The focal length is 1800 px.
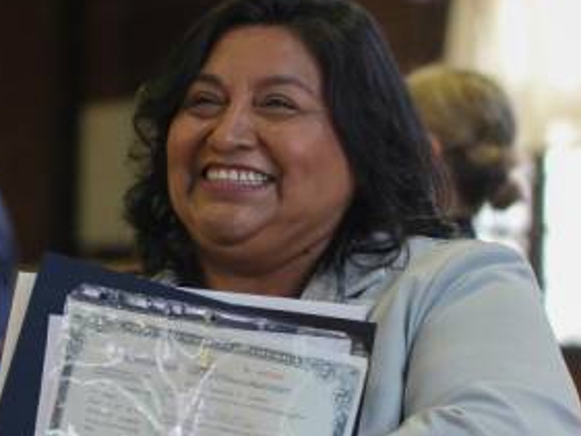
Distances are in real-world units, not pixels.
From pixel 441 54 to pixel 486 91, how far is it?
668 cm

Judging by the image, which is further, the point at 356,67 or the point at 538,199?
the point at 538,199

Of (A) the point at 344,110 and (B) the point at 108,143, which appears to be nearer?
(A) the point at 344,110

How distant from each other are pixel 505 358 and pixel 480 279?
11cm

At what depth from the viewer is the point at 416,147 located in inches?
70.3

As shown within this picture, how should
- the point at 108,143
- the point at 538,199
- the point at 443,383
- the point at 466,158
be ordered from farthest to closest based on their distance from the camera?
1. the point at 108,143
2. the point at 538,199
3. the point at 466,158
4. the point at 443,383

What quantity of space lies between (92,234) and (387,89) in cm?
979

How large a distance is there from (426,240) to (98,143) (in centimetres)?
984

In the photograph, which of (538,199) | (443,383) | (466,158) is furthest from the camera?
(538,199)

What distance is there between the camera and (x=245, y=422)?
159 centimetres

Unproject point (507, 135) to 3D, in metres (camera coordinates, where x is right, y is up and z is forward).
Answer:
(0.34, 0.13, 2.86)

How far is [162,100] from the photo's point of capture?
183cm

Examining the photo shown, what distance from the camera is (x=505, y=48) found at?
896cm

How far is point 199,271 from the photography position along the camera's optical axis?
1.84 m

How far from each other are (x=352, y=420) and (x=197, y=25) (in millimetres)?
468

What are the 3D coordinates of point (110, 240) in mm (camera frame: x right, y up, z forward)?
(-1132, -142, 11308)

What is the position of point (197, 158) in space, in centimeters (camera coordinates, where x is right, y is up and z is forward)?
(-9, 6, 175)

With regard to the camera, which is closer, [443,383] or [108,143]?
[443,383]

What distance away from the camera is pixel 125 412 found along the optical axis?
1.60m

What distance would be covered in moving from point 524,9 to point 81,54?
3749 millimetres

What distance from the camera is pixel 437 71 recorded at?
9.47 feet

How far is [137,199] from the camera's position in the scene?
6.29ft

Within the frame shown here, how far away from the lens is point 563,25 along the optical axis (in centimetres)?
871
